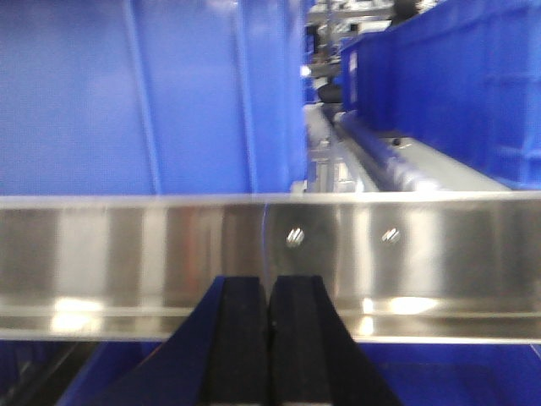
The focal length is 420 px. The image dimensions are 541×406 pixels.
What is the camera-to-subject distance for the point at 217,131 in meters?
0.27

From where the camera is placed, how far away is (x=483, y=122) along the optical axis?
32.9 cm

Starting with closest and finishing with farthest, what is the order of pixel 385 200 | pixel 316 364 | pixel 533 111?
pixel 316 364 < pixel 385 200 < pixel 533 111

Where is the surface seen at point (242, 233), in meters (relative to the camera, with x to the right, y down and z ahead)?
(-0.010, 0.031, 0.260)

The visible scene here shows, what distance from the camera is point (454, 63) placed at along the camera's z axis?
387mm

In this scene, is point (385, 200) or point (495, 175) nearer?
point (385, 200)

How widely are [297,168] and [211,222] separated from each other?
69 millimetres

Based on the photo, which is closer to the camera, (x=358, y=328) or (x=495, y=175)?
(x=358, y=328)

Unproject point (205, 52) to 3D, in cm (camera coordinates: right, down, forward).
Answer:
(-3.1, -7.9, 25.0)

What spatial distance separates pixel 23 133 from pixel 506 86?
0.34m

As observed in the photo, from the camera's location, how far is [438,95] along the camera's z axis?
1.469 ft

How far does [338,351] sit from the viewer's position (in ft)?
0.26

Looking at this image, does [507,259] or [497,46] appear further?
[497,46]

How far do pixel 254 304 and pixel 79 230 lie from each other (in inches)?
8.08

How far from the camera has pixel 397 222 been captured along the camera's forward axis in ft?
0.82

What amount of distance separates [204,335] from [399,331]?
7.95 inches

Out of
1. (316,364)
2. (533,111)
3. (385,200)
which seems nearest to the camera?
(316,364)

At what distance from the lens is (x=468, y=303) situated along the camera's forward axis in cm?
25.6

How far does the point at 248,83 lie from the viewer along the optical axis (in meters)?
0.26

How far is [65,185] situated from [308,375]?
24.6cm

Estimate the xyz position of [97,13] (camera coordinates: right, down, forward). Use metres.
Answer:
(-0.093, -0.099, 0.246)

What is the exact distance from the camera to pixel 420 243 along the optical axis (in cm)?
25.1

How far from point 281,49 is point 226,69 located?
0.115ft
